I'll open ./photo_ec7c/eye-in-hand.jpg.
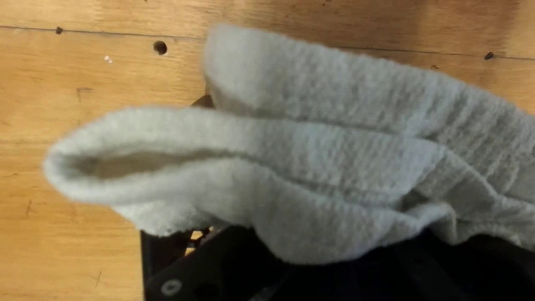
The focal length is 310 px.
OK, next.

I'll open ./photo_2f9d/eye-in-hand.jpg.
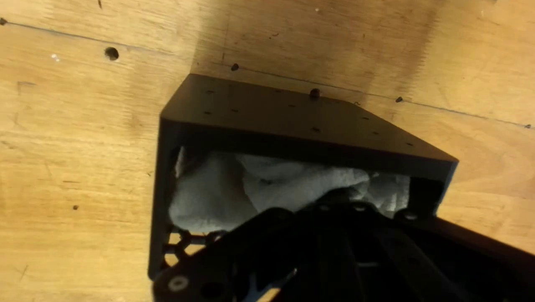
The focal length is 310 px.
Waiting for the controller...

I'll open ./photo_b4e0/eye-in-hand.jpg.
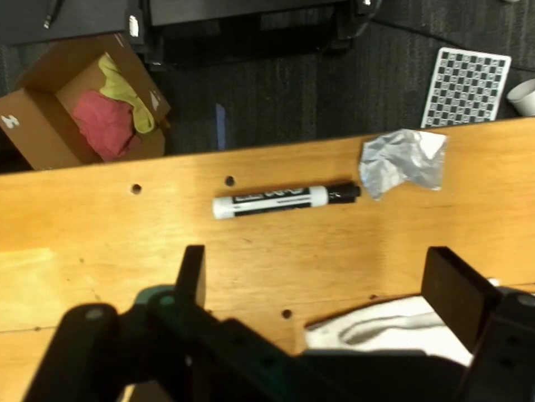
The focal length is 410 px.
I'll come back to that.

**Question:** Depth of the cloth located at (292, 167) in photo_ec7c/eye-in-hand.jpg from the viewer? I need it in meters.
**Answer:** ~0.078 m.

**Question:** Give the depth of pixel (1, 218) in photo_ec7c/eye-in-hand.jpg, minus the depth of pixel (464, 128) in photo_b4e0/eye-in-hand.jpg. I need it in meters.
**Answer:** -0.084 m.

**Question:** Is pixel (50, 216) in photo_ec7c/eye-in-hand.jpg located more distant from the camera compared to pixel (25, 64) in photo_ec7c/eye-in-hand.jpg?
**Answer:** Yes.

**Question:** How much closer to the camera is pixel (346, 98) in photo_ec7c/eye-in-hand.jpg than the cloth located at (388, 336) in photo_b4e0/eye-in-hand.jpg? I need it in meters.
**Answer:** 0.292 m.

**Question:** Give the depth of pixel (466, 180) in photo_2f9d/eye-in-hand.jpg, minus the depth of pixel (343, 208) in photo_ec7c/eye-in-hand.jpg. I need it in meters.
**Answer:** 0.236 m.

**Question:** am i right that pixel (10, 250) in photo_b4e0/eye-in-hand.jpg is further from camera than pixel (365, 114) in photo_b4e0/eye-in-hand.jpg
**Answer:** No.

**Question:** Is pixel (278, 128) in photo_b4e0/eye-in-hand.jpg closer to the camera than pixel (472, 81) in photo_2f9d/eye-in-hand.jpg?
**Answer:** No.

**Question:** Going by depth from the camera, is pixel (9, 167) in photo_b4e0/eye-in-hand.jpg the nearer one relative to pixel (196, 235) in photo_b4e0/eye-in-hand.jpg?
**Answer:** No.

